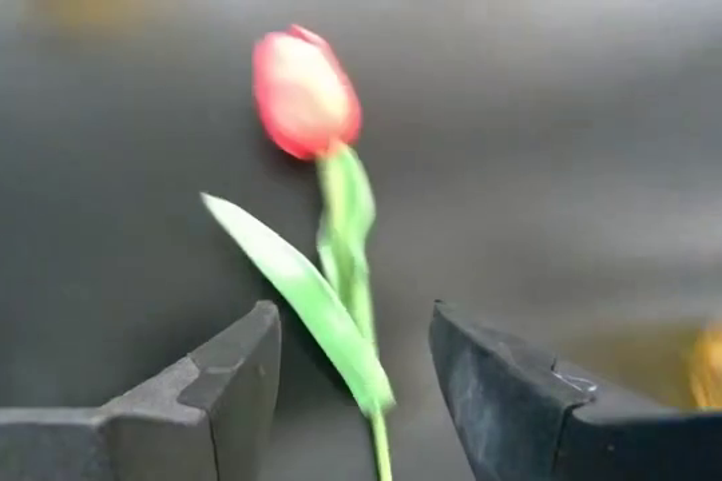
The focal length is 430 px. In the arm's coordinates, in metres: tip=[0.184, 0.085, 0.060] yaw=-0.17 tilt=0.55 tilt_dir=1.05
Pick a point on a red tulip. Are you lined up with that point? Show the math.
Red tulip: pixel (305, 94)
Spot straight below the gripper: (318, 319)
Error right in the picture ≈ -0.007 m
Error up in the picture ≈ 0.082 m
Picture right, in the arm's axes = (cos(yaw), sin(yaw)) = (cos(-0.17), sin(-0.17)) = (0.986, -0.169)
Picture up, in the arm's axes = (-sin(yaw), cos(yaw)) = (0.169, 0.986)
Move = error right · picture right + error up · picture up = -0.007 · (0.986, -0.169) + 0.082 · (0.169, 0.986) = (0.007, 0.082) m
New position = tip + move = (0.184, 0.085) + (0.007, 0.082) = (0.191, 0.167) m
Distance to move = √(0.007² + 0.082²) = 0.082 m
Lined up (within 0.02 m)? 0.082 ≥ 0.02, so no
